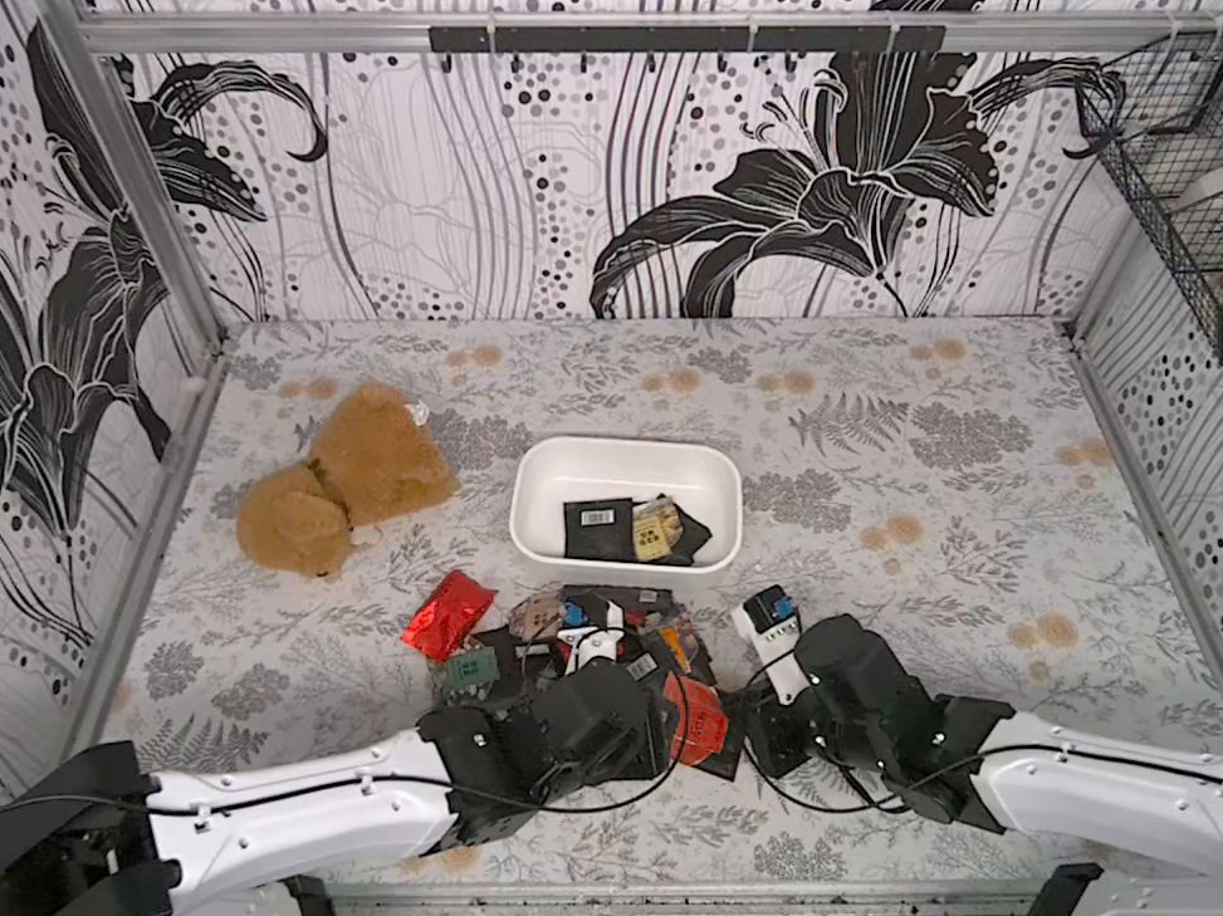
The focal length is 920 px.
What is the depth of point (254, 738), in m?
0.89
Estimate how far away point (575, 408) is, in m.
1.15
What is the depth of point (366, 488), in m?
0.97
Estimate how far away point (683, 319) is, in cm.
126.0
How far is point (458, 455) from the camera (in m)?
1.11
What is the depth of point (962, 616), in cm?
96.7
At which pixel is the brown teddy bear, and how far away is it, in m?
(377, 458), 0.971 m
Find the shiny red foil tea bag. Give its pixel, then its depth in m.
(444, 621), 0.943 m
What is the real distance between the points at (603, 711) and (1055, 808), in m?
0.28
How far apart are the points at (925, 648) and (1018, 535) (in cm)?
19.0
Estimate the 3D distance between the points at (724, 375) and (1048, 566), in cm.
43.5
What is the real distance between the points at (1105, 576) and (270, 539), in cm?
88.6
